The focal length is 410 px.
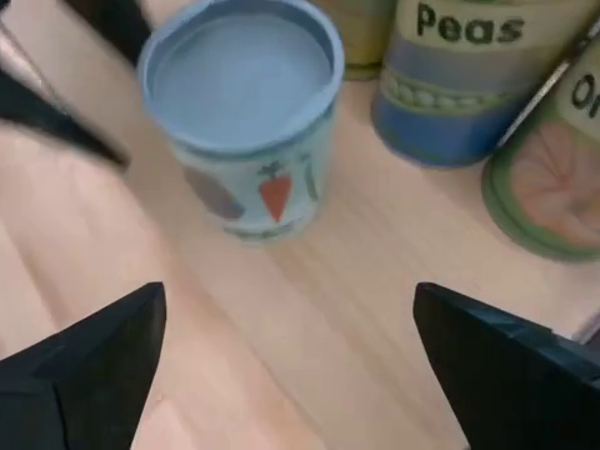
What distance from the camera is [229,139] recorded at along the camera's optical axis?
0.124m

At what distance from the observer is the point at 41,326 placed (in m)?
0.316

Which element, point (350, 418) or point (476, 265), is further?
point (476, 265)

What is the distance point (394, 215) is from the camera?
196 millimetres

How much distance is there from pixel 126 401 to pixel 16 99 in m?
0.122

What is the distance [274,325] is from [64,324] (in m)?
0.236

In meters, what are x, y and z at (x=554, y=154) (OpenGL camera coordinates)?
(0.087, 0.024, -0.149)

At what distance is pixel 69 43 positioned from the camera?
24.3 centimetres

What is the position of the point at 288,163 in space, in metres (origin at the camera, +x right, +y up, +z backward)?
(-0.004, 0.020, -0.132)

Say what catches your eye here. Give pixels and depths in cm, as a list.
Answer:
- can (241, 113): 12.9 cm

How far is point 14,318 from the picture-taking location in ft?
1.044

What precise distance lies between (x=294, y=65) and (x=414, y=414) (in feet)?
0.449

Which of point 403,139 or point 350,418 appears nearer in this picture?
point 350,418

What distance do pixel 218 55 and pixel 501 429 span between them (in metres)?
0.130

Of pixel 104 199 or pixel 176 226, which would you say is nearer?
pixel 176 226

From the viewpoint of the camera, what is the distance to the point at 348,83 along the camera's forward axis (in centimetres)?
22.9

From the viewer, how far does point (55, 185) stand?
0.366m

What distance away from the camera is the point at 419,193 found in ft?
0.660
